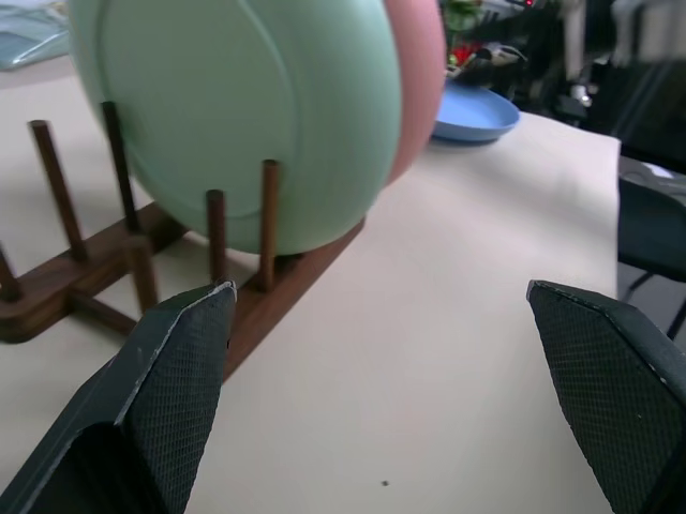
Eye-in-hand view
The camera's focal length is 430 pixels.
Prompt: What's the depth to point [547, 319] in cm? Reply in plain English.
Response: Somewhere near 9.5 cm.

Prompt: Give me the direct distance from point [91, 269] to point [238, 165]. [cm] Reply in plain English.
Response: Best guess: 10.6 cm.

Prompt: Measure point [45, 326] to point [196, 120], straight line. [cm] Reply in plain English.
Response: approx 13.1 cm

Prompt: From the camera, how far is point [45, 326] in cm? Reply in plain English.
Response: The depth is 21.6 cm.

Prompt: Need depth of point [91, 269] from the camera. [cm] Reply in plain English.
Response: It's about 23.6 cm away.

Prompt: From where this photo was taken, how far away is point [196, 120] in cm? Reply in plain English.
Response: The camera is 20.7 cm from point [196, 120].

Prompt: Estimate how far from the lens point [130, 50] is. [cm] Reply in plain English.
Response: Looks like 20.3 cm.

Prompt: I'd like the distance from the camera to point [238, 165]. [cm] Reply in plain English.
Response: 21.1 cm from the camera.

